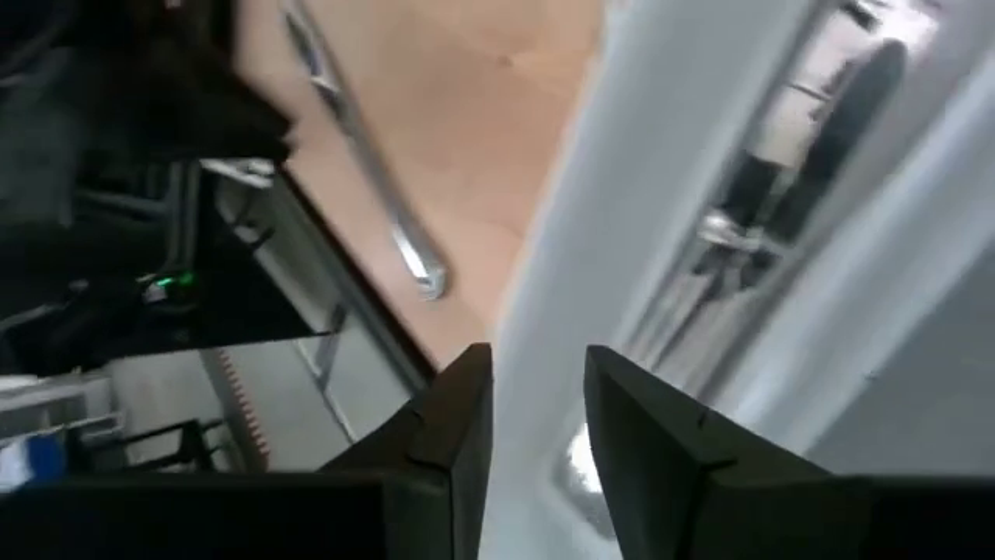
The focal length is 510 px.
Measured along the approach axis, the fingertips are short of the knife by 0.15 m.
